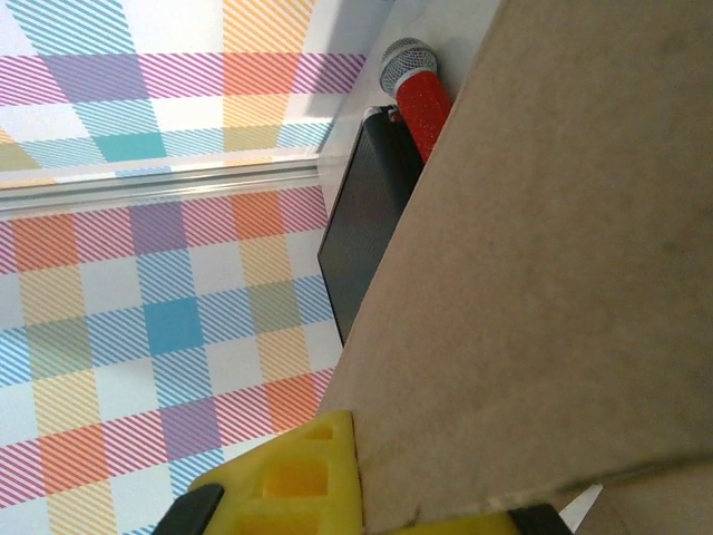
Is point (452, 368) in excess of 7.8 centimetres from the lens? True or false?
False.
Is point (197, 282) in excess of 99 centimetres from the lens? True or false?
False.
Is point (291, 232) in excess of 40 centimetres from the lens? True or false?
True.
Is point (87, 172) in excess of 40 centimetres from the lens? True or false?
True.
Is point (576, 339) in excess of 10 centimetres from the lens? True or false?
False.
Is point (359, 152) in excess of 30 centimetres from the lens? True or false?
True.
